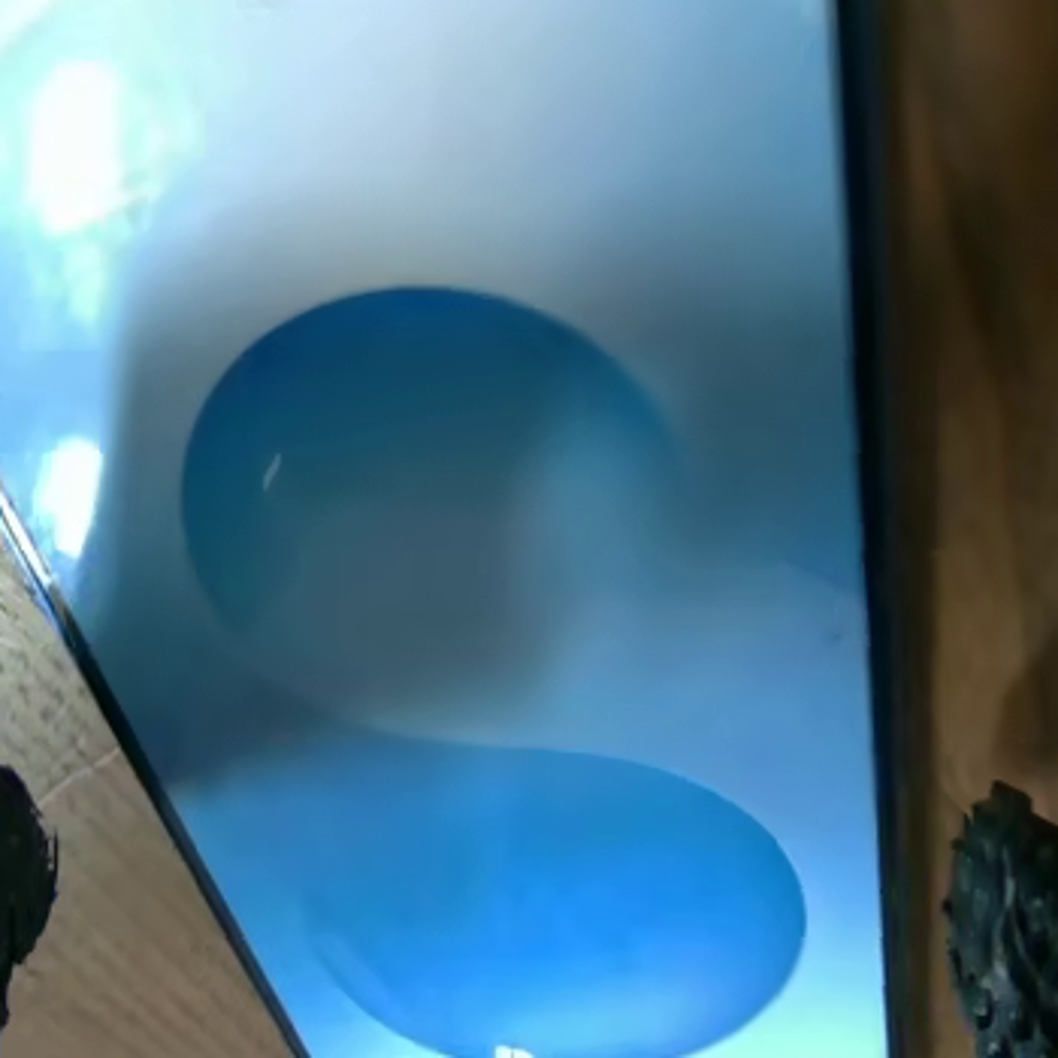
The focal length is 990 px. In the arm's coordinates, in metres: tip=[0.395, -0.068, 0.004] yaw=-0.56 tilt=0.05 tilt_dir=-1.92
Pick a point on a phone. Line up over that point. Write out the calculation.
Phone: at (370, 261)
Going straight down, the gripper lands at: (484, 782)
Offset right in the picture: about -0.010 m
Offset up in the picture: about 0.055 m
Picture right, in the arm's axes = (cos(yaw), sin(yaw)) = (cos(-0.56), sin(-0.56)) = (0.847, -0.531)
Picture up, in the arm's axes = (-sin(yaw), cos(yaw)) = (0.531, 0.847)
Move = offset right * picture right + offset up * picture up = -0.010 * (0.847, -0.531) + 0.055 * (0.531, 0.847) = (0.021, 0.052) m
Target = tip + move = (0.395, -0.068) + (0.021, 0.052) = (0.416, -0.016) m
Distance to move = sqrt(0.021^2 + 0.052^2) = 0.056 m
Lined up already (within 0.02 m)? 0.056 >= 0.02, so no
